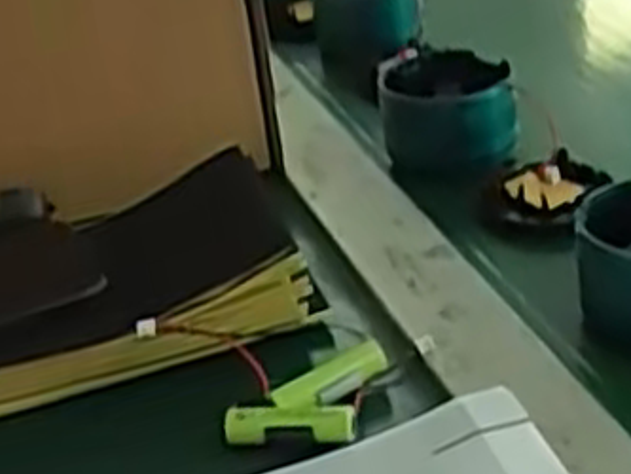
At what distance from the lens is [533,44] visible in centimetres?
134.3

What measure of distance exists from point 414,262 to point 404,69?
17.2cm

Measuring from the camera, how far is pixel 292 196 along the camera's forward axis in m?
0.707

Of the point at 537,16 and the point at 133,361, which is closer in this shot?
the point at 133,361

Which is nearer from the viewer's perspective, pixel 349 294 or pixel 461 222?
pixel 349 294

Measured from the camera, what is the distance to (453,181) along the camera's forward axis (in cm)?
70.2

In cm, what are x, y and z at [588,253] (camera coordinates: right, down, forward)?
(11.4, 0.7, 53.4)

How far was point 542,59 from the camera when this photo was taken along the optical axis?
1.348 meters

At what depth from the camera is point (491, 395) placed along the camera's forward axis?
493mm

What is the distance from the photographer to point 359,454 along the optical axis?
1.615 ft

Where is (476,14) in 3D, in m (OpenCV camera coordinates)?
(0.163, -0.225, 1.314)

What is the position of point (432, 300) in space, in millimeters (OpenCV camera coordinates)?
(53, 29, 587)

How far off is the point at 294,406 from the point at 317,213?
19.6 cm

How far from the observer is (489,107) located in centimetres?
69.0

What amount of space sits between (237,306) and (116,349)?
5.3 centimetres

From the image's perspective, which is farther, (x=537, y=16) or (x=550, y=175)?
(x=537, y=16)

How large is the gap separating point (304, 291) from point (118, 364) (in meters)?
0.084

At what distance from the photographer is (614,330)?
54.3 centimetres

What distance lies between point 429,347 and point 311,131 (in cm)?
27.2

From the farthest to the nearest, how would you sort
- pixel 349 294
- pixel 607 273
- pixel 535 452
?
1. pixel 349 294
2. pixel 607 273
3. pixel 535 452

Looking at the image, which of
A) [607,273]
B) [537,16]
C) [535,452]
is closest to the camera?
[535,452]

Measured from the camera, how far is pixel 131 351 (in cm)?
54.3

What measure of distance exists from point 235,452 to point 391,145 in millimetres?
278
